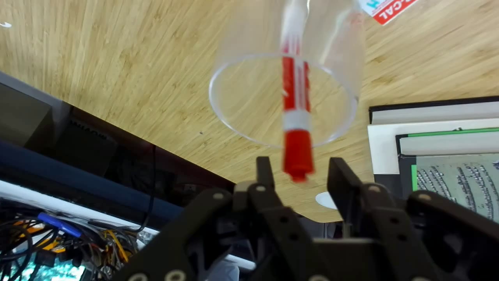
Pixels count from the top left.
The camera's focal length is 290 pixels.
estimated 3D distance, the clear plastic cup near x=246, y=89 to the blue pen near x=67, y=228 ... 72 centimetres
